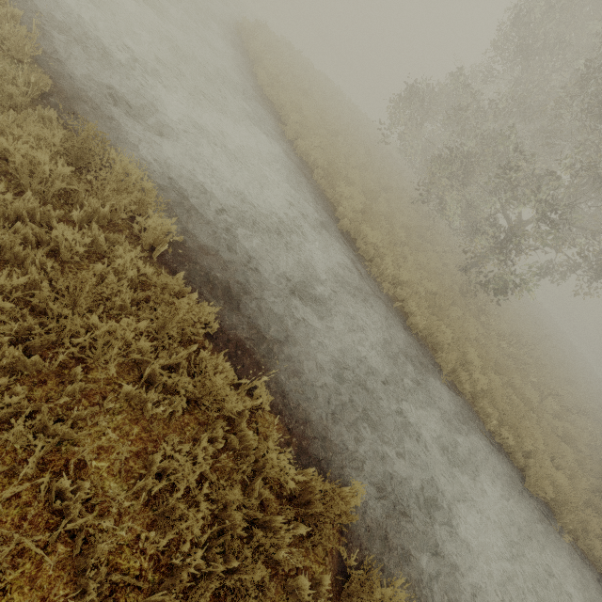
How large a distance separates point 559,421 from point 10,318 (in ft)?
53.7

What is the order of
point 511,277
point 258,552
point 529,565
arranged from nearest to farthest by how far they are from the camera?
point 258,552, point 529,565, point 511,277

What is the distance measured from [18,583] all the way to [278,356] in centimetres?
340

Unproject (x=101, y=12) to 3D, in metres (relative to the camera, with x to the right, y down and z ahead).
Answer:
(-5.04, -7.27, 7.59)

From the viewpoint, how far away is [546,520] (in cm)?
791

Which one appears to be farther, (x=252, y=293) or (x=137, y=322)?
(x=252, y=293)

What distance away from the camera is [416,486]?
5.39 meters

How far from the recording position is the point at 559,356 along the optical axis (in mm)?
23703

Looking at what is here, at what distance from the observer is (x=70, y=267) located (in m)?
3.46

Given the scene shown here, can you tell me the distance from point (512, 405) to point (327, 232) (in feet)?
27.2

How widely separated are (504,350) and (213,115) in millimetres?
14797

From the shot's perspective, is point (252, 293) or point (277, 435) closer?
point (277, 435)

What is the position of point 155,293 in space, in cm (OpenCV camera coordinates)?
(-183, -10, 379)

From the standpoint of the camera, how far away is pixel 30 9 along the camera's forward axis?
567cm

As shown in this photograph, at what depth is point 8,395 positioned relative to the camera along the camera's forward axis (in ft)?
7.28

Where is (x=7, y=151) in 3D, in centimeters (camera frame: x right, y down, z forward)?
(-356, -181, 366)

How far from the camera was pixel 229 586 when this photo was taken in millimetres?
2746

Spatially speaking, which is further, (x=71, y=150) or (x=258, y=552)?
(x=71, y=150)

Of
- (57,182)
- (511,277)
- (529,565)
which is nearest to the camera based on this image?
(57,182)

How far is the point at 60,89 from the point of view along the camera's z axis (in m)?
4.96

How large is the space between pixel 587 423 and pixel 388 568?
1711 cm

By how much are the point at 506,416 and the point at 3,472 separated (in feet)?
37.0
